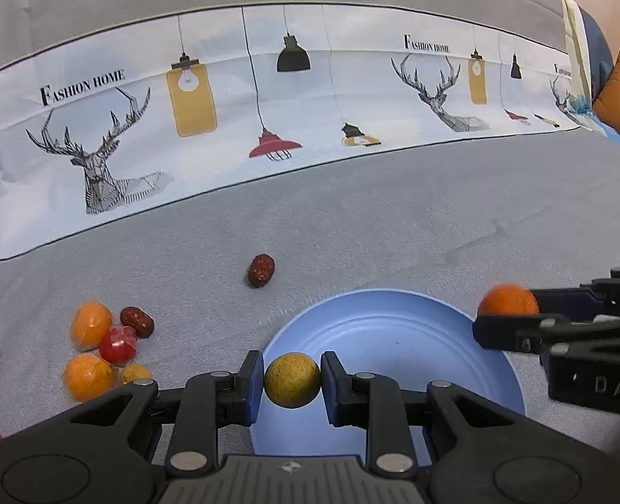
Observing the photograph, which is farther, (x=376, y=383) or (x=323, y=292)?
(x=323, y=292)

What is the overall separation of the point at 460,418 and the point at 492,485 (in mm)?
27

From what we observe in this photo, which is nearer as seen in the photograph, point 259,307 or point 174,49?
point 259,307

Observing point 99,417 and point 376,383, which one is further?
point 376,383

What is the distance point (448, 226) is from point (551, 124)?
685 millimetres

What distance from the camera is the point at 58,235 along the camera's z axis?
35.7 centimetres

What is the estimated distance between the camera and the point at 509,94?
733 millimetres

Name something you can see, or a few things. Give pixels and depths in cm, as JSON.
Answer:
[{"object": "lone date", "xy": [262, 271], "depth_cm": 31.7}, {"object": "dark red date", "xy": [137, 321], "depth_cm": 26.3}, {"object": "blue plate", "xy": [398, 332], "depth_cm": 28.2}, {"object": "small yellow-brown round fruit", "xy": [293, 380], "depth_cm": 13.0}]

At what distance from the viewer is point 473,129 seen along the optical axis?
0.62 m

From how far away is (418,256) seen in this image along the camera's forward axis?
35.5 centimetres

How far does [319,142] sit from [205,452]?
51.1 cm

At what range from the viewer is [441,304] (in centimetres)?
27.8

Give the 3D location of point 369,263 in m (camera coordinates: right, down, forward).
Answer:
(0.059, 0.011, 0.345)

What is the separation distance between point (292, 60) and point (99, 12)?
1.024ft

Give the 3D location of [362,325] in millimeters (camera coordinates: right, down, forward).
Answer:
(44, 60, 284)

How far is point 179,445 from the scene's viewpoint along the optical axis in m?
0.06

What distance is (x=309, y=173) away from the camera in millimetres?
460

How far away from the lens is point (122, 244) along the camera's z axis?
1.150 ft
